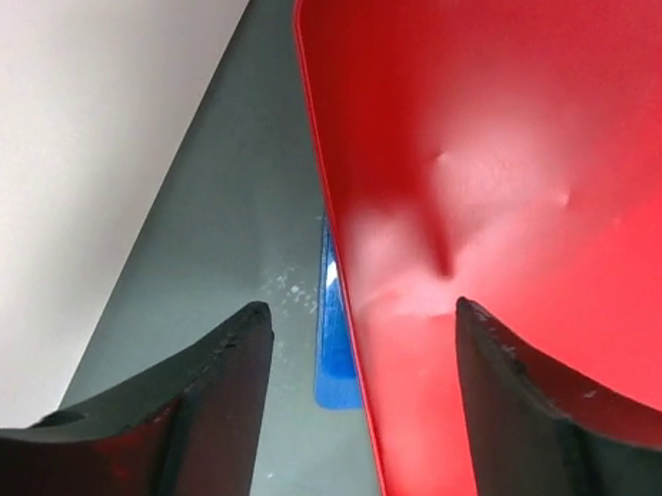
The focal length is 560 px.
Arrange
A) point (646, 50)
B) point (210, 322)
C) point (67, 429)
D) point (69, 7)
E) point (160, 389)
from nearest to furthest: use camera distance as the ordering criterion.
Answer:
1. point (67, 429)
2. point (160, 389)
3. point (69, 7)
4. point (646, 50)
5. point (210, 322)

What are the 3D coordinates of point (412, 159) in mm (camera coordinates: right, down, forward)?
(21, -23, 141)

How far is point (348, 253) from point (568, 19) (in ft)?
0.262

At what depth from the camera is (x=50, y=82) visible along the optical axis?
0.385 feet

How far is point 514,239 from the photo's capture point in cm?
15.6

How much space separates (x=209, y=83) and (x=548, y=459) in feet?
0.339

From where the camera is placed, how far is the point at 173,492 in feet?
0.253

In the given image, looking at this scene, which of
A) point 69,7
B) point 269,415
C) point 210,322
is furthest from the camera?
point 269,415

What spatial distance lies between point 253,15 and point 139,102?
0.103 ft

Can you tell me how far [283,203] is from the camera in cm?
14.5

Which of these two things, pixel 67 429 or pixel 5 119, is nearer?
pixel 67 429

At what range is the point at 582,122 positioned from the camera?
141 mm

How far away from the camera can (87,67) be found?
0.117 m

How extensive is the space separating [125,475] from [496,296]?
0.126m

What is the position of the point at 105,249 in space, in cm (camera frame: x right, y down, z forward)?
(-5.4, 0.0, 13.7)

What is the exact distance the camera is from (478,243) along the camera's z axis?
0.155 m

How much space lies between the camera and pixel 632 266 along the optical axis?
0.538ft

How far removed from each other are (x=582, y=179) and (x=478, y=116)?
1.44 inches

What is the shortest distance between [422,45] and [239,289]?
0.080 metres

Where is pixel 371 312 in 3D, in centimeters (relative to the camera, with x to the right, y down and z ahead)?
(1.2, 1.9, 16.4)

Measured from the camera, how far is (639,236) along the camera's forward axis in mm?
159

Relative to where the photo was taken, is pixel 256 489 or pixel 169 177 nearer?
pixel 169 177

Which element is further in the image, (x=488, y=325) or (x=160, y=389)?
(x=488, y=325)
